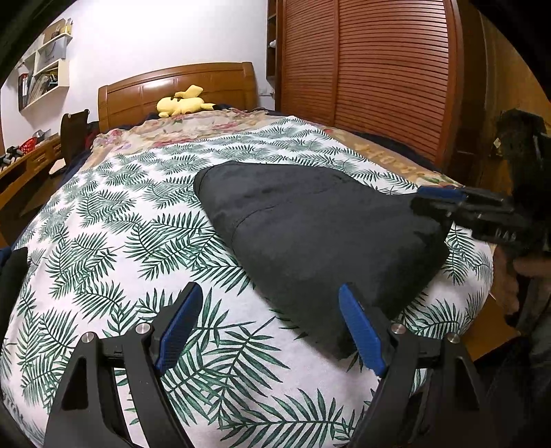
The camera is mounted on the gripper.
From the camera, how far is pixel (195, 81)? Around 1.281 m
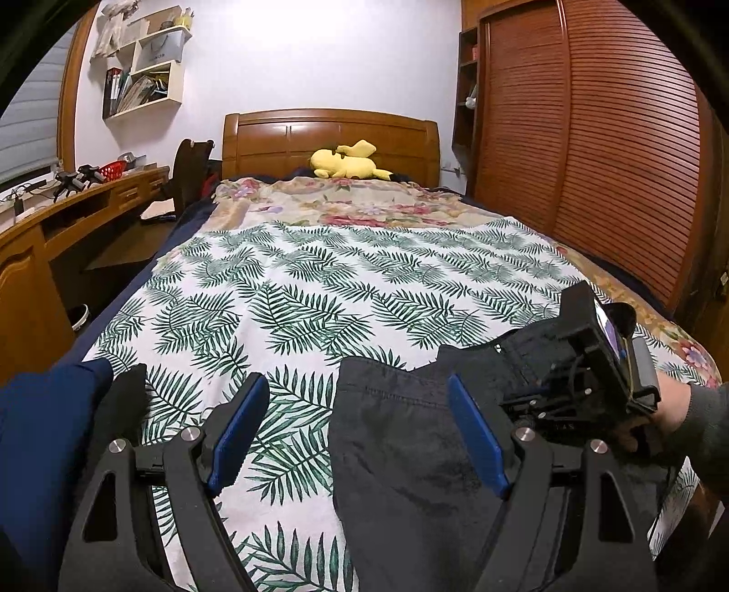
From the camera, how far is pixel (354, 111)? Around 1.377 m
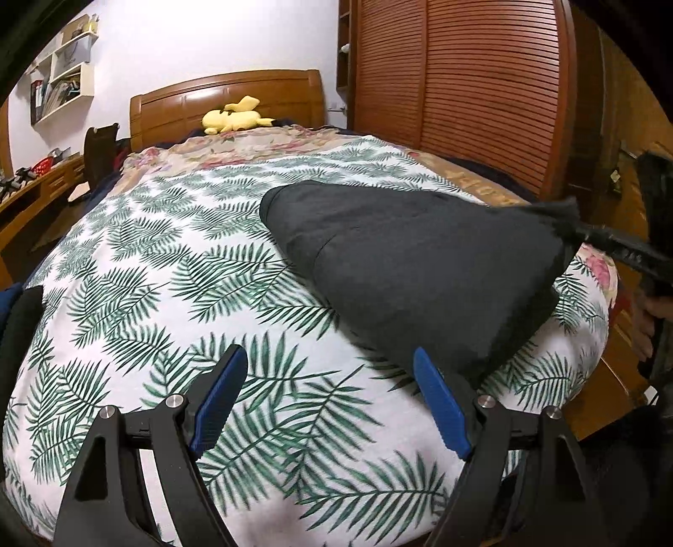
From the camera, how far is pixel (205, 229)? Around 0.411 m
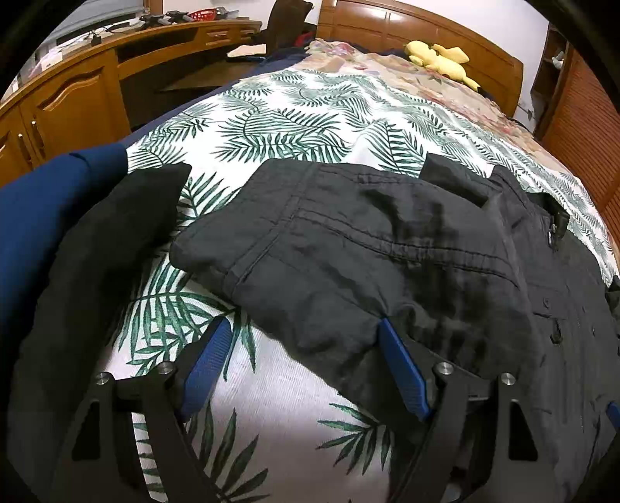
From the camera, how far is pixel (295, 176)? Around 0.136 m
